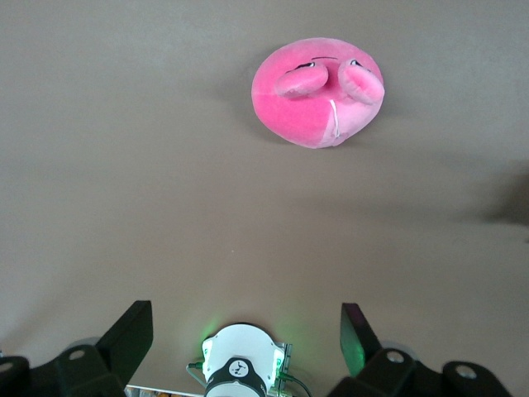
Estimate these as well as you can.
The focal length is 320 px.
1. how far do the fingers have to go forward to get to the ear at pixel (300,82)
Report lengths in mm. Format: JSON
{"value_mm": 199}
2. quick one: wrist camera frame, up or down for the fingers to point at the ear at pixel (300,82)
Format: JSON
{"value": "up"}
3. You're looking through the wrist camera. How would you move to aim straight at the pink toy? Report lengths in mm. Format: JSON Count right and down as positive.
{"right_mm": 68, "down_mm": -171}
4. what sideways move puts the gripper in line with the ear at pixel (300,82)? Report lengths in mm. Format: JSON Count right as positive.
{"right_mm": 46}
5. How far ahead of your fingertips is the pink toy, counting only the way the gripper faces? Report lengths in mm. Format: JSON
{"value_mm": 211}
